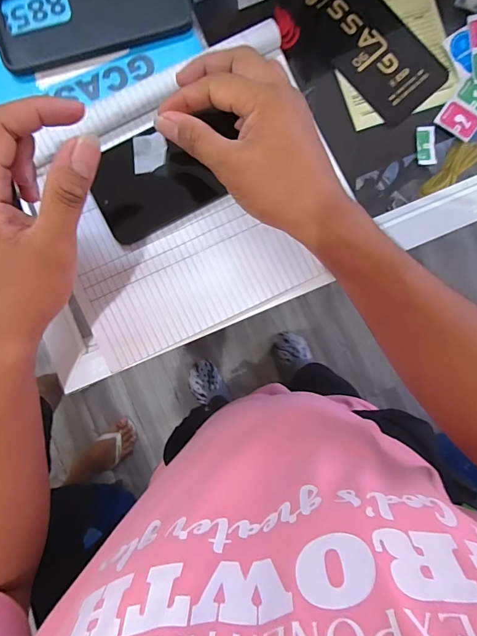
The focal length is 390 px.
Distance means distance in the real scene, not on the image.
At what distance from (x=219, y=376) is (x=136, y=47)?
109.6cm

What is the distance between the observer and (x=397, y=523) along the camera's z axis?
201mm

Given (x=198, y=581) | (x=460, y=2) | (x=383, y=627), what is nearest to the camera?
(x=383, y=627)

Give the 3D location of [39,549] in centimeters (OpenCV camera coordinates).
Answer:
(-17.0, 19.6, 32.7)

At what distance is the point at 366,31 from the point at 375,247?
0.226 metres

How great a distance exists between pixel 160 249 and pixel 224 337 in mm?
1035

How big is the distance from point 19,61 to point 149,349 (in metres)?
0.281

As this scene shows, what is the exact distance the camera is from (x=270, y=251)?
1.097ft

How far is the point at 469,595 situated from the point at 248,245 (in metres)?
0.256

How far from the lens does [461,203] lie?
0.344 m

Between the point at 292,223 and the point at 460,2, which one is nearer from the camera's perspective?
the point at 292,223

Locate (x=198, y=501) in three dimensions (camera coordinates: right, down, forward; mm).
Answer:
(-28, 125, 267)

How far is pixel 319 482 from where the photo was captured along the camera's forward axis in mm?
242

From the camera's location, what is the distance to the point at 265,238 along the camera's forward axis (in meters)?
0.334

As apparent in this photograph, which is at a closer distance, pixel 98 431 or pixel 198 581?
pixel 198 581

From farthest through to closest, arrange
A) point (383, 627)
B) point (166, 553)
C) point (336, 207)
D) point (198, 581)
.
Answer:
point (336, 207) → point (166, 553) → point (198, 581) → point (383, 627)

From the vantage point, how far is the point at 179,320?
0.328m

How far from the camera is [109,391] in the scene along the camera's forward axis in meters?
1.343

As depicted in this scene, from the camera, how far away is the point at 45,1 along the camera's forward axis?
13.09 inches

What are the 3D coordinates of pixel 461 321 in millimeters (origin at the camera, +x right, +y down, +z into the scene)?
(151, 2, 273)

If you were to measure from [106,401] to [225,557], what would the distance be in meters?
1.227

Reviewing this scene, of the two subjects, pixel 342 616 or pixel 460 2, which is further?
pixel 460 2

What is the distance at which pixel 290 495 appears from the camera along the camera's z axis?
0.808ft
